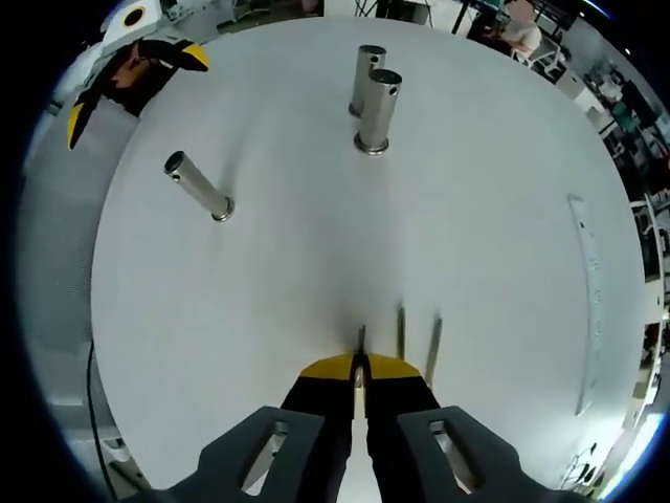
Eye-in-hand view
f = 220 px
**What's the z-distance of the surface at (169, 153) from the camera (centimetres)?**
Approximately 15 cm.

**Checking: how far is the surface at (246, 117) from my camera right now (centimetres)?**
Roughly 16 cm.

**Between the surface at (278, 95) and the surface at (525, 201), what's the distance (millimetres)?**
Around 252 mm, point to point.

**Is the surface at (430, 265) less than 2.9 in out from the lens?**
Nope.

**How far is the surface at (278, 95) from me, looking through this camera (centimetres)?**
17 cm.

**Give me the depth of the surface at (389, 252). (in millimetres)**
Roughly 135 mm from the viewpoint.

